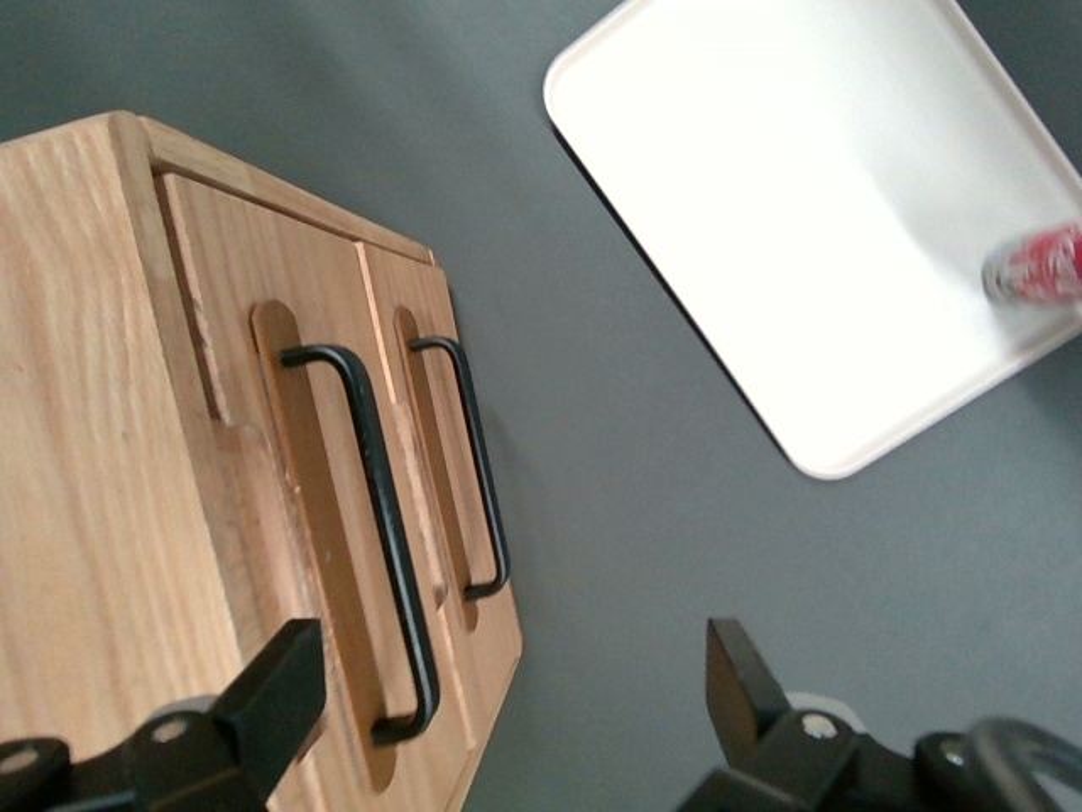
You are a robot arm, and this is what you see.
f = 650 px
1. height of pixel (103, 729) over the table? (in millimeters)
Its height is 330 mm.
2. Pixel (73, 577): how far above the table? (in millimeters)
It's 329 mm up.
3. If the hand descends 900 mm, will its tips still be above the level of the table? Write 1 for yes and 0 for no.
0
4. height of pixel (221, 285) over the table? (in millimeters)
Its height is 295 mm.
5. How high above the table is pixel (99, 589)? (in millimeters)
It's 330 mm up.
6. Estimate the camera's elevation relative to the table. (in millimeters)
The camera is at 521 mm.
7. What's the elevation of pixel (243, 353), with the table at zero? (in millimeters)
It's 292 mm up.
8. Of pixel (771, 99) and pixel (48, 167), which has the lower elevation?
Pixel (771, 99) is lower.
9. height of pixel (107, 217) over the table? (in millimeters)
Its height is 329 mm.
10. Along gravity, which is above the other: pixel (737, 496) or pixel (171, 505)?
It's pixel (171, 505).
